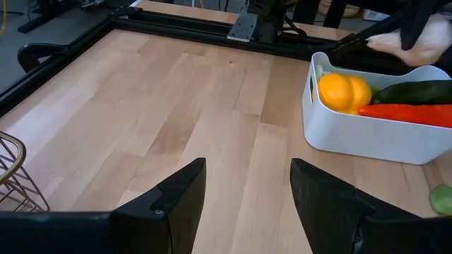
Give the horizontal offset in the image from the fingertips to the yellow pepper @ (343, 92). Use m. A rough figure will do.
right 0.13 metres
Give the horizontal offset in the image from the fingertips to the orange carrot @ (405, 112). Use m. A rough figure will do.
right 0.20 metres
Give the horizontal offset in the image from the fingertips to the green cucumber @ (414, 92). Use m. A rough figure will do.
right 0.22 metres
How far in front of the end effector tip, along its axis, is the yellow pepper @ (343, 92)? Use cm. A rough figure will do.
approximately 18 centimetres
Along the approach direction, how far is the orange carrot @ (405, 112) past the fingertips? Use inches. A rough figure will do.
approximately 6 inches
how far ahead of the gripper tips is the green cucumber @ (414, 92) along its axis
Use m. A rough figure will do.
approximately 0.19 metres
